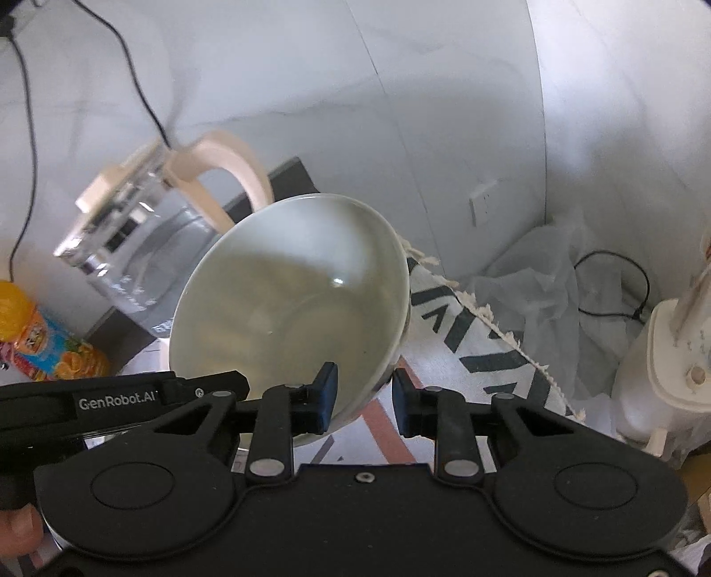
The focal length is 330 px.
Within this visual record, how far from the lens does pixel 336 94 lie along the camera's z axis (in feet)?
1.34

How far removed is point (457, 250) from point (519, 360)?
0.57m

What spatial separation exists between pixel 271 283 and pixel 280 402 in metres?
0.14

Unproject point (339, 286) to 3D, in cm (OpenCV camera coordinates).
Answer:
(-1.4, -0.5, 20.7)

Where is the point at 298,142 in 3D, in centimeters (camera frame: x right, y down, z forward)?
(-9.1, -21.6, 43.2)

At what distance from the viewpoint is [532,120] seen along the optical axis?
603 millimetres

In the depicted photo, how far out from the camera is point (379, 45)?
0.38 meters

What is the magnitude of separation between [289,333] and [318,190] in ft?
1.12

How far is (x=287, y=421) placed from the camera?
75 mm

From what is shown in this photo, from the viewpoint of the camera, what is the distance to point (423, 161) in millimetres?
552

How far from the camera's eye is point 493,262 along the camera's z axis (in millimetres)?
837

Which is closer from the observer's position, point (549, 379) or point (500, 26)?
point (549, 379)

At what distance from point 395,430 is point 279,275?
13.2 centimetres

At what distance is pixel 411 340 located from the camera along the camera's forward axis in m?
0.26

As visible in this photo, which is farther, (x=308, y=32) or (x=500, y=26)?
(x=500, y=26)

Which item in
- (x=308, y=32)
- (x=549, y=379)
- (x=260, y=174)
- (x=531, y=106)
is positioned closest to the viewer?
(x=549, y=379)

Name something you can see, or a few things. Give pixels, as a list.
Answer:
- cream appliance (670, 355)
- orange drink bottle (40, 341)

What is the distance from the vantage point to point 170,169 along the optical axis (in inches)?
9.08
